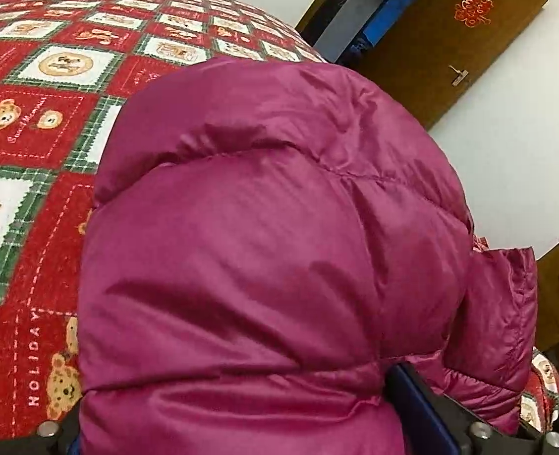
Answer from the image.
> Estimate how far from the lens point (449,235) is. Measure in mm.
102mm.
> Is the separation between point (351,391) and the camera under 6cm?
No.
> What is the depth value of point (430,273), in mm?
96mm.
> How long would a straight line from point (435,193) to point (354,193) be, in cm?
3.9cm.
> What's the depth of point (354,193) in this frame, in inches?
3.5in.
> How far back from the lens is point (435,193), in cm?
10.4cm.
